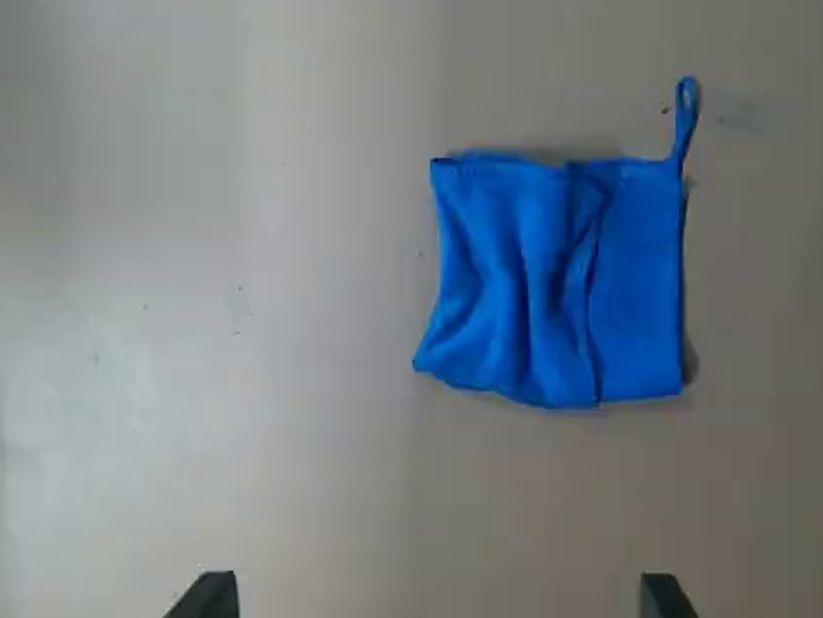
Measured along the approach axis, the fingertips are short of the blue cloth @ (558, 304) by 256 mm.
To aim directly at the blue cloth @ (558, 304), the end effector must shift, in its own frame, up.
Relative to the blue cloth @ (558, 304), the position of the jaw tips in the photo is lower.
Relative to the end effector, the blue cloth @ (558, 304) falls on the right.
